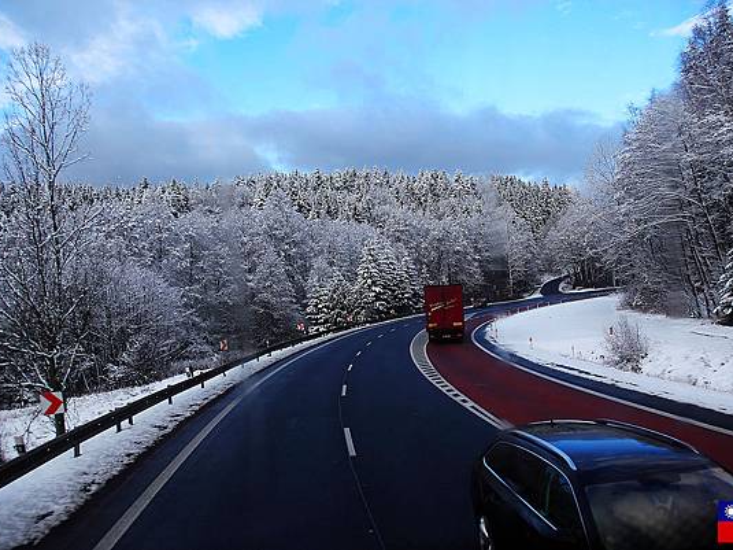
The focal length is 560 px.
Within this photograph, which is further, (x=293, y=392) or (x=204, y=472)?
(x=293, y=392)

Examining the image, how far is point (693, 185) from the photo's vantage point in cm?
3708

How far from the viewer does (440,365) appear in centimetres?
2647

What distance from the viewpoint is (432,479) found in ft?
28.5

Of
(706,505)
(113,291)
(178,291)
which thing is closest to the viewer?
(706,505)

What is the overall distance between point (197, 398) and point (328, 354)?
15847 mm

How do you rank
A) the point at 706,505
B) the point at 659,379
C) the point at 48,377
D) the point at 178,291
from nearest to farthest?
the point at 706,505 < the point at 48,377 < the point at 659,379 < the point at 178,291

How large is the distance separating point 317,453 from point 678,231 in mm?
40421

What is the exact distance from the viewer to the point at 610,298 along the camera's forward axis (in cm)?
6615

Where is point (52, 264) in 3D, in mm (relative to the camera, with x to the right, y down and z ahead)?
(-9310, -324, 16690)

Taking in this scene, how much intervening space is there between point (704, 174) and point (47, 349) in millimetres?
38431

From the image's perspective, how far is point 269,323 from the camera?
64.9 meters

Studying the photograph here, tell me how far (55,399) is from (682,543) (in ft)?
44.4

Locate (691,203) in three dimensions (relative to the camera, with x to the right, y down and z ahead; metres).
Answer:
(22.32, -4.89, 38.51)

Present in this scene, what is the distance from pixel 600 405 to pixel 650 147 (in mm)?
30384

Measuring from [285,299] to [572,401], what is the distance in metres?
50.9

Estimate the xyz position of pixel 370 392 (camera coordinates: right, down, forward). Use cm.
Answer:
(14, 400, 1903)

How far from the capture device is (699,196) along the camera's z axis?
3689cm

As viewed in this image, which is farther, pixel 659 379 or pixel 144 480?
pixel 659 379

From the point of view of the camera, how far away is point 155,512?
25.8ft

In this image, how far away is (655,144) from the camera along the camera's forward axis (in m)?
38.2

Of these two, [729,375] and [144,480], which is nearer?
[144,480]

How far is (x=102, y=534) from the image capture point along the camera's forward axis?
23.2ft
